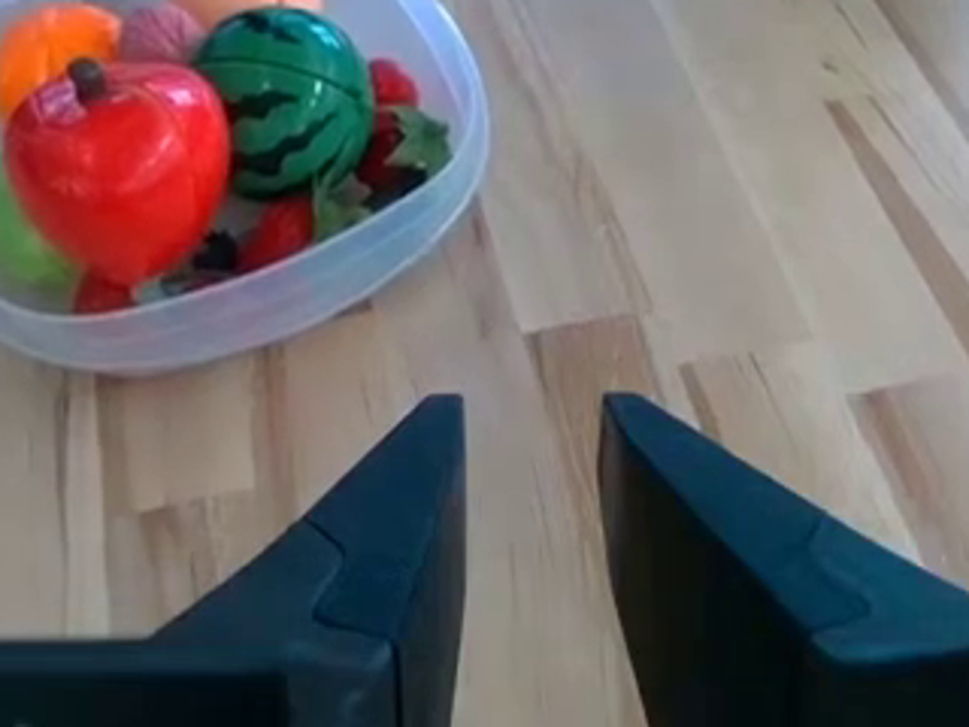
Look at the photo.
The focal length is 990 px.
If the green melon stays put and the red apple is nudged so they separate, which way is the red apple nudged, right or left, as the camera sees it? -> Left.
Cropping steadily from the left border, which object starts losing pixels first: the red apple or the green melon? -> The red apple.
